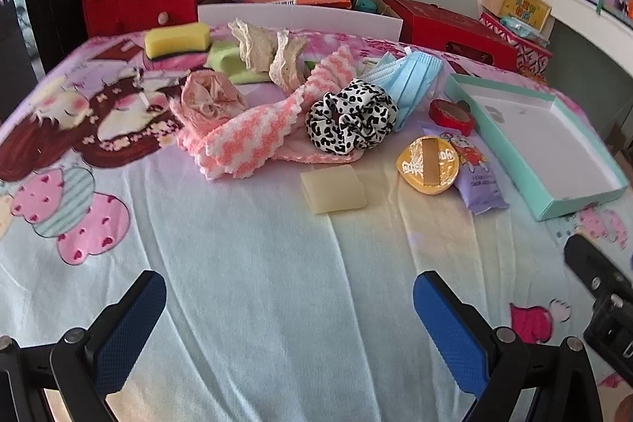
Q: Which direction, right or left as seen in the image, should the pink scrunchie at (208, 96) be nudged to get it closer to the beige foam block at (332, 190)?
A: Right.
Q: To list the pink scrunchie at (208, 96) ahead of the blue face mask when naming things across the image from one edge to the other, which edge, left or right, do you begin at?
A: Left.
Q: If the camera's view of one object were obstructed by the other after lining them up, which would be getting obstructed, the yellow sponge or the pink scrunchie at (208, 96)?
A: The yellow sponge.
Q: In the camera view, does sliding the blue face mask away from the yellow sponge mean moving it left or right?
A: Right.
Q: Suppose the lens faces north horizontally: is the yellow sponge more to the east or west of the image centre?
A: West.
